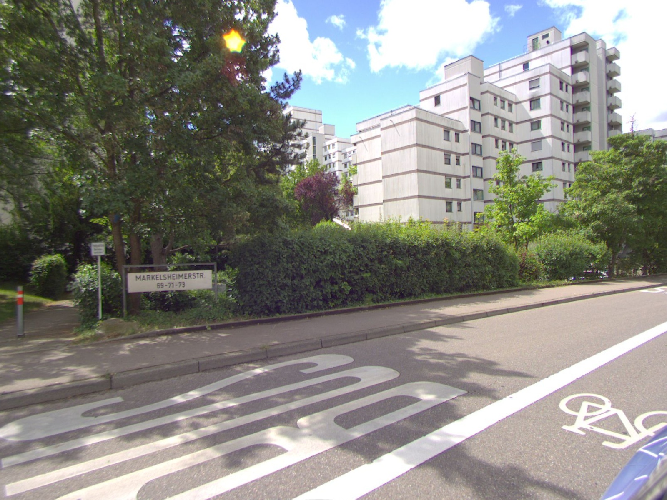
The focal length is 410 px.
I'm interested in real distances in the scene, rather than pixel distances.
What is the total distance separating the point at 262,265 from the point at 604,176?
73.1 feet

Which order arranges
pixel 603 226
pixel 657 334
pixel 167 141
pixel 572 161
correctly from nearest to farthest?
pixel 167 141 < pixel 657 334 < pixel 603 226 < pixel 572 161

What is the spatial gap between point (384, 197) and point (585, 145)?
3462 centimetres

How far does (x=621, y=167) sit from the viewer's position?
21.9 m

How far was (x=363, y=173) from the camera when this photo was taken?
54503mm

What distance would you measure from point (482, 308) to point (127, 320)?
7.82 metres

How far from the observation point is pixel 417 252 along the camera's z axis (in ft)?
37.9

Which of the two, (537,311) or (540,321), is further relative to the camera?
(537,311)

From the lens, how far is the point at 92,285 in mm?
7844

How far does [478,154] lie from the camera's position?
5183 centimetres

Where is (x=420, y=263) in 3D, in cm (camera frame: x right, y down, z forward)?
(239, 35, 1155)

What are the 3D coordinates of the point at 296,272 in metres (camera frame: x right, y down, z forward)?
(-0.78, 0.46, 8.72)

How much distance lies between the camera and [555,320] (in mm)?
9140

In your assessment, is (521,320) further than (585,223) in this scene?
No

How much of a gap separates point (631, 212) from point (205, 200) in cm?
2398

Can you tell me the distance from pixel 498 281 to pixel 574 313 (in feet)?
13.7

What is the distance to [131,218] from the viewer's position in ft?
26.6

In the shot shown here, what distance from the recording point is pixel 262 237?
8.59 meters

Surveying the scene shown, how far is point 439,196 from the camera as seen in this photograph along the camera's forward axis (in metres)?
48.1

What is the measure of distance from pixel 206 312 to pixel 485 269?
9728 mm

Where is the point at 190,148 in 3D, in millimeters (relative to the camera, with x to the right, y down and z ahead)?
(-2779, -1911, 7950)

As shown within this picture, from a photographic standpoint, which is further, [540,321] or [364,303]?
[364,303]

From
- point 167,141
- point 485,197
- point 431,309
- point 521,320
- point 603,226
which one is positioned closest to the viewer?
point 167,141
